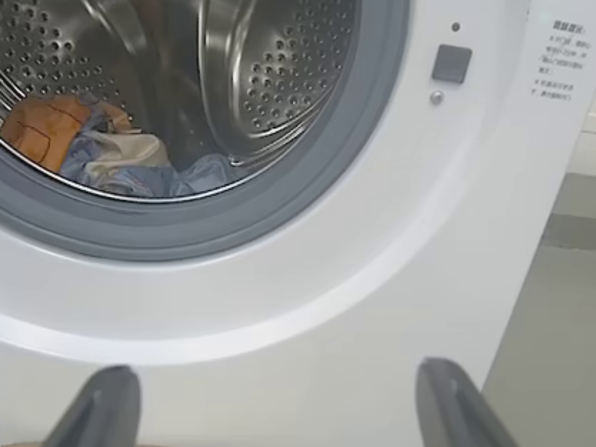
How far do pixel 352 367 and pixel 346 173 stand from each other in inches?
5.82

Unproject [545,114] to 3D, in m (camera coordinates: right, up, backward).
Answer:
(0.152, 0.065, -0.432)

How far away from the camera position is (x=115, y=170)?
58.9cm

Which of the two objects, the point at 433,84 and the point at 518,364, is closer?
the point at 433,84

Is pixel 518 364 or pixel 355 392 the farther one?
pixel 518 364

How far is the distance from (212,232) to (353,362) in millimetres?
142

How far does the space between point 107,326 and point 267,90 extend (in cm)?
28.6

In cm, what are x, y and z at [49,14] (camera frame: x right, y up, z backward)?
(-22.1, 18.5, -63.0)

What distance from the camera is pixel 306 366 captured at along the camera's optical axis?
0.503 m

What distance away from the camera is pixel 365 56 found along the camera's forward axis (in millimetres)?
425

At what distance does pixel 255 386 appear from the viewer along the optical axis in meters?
0.508

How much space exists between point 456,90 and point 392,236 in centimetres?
10.5

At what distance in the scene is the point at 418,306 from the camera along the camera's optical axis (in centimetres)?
48.9

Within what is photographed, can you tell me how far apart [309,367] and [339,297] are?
6.0 cm

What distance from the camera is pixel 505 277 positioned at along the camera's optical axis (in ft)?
1.588

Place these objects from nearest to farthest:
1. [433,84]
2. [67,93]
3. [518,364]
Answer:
[433,84], [67,93], [518,364]

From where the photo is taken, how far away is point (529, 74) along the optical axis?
420 millimetres

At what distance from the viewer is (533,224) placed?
1.533 ft

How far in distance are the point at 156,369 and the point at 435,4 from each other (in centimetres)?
30.3

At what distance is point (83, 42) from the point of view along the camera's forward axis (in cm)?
65.3

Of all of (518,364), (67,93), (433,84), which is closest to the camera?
(433,84)

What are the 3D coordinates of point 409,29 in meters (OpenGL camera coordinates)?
(0.066, 0.113, -0.419)
